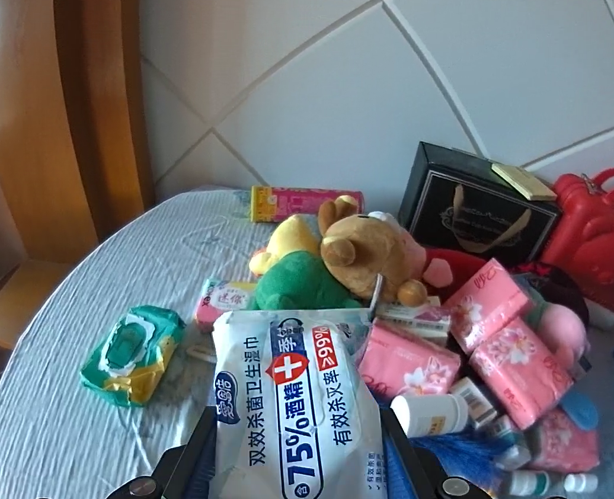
camera-to-spot at pixel column 556, row 293 distance - 53.1 centimeters
camera-to-spot at pixel column 84, row 296 distance - 51.1 centimeters
camera-to-spot at pixel column 277, row 149 distance - 74.7 centimeters
camera-to-spot at pixel column 531, row 262 distance - 62.9 centimeters
camera-to-spot at pixel column 345, row 322 distance - 13.2 centimeters
camera-to-spot at pixel column 30, row 392 distance - 36.8 centimeters
lens-to-spot at pixel column 188, row 96 distance - 69.0 centimeters
3D distance between the spot at pixel column 188, row 96 and the spot at pixel column 531, row 262 - 76.2 centimeters
